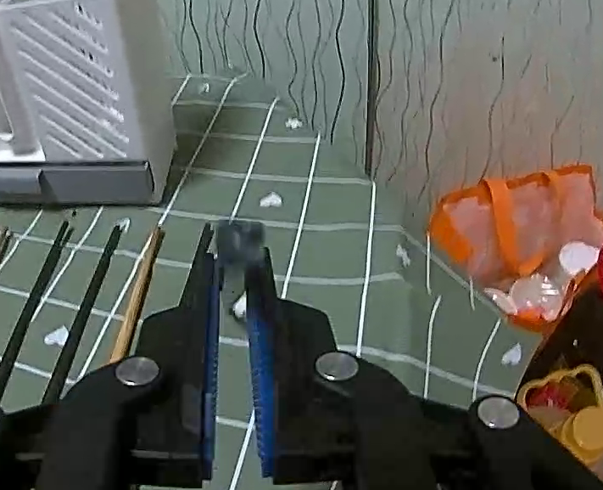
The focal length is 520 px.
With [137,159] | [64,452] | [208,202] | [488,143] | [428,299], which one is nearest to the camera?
[64,452]

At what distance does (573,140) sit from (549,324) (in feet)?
1.040

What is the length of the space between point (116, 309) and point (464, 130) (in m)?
0.585

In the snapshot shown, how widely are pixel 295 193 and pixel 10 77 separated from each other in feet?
0.716

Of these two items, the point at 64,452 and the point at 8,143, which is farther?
the point at 8,143

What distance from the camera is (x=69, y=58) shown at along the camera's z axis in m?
0.283

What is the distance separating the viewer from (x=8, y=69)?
11.33 inches

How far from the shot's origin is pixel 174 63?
73.5cm

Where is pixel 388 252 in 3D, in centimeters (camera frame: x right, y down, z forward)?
(5.5, 0.6, 32.8)

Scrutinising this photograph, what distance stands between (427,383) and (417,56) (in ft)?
1.649

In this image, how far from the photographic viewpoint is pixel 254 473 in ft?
0.770

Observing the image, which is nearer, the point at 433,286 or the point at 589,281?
the point at 433,286

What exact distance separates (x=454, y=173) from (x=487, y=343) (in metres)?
0.506

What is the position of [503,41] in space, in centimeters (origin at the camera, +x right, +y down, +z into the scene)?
(27.7, -25.5, 62.1)

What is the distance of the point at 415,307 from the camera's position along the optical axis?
0.301m

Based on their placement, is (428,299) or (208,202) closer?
(428,299)

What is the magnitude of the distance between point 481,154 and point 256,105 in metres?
0.422

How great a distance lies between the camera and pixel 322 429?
7.6 centimetres

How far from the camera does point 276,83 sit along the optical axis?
2.416 feet

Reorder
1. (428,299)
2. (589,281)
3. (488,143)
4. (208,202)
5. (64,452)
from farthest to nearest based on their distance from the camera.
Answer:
(488,143), (589,281), (208,202), (428,299), (64,452)

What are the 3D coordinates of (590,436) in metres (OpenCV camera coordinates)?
(0.233, 0.162, 0.353)

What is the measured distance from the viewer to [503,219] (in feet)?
1.999

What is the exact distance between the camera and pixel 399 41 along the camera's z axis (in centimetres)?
64.7
